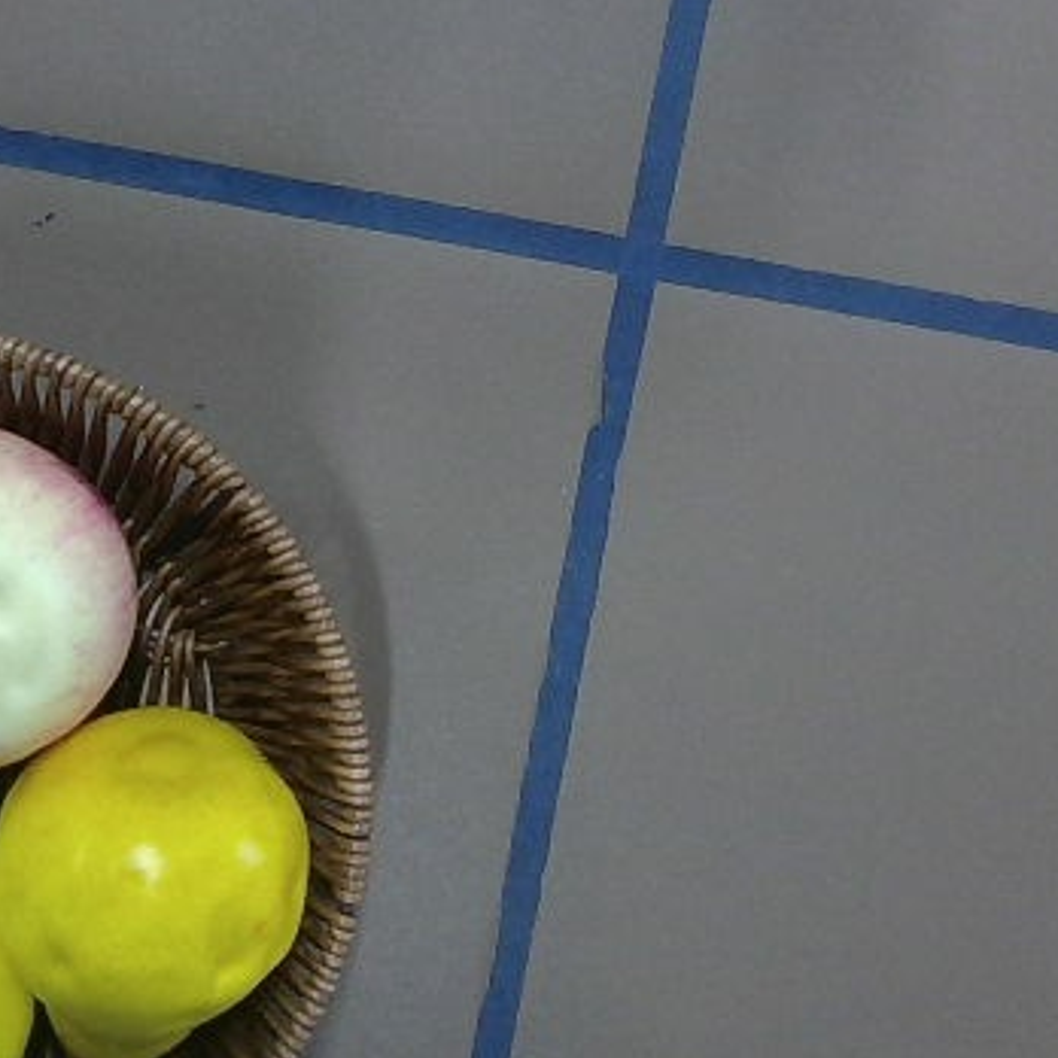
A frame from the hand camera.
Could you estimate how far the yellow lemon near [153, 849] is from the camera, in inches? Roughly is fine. Close to 12 inches.
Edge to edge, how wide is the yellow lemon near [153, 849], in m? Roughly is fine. About 0.07 meters, judging by the image.
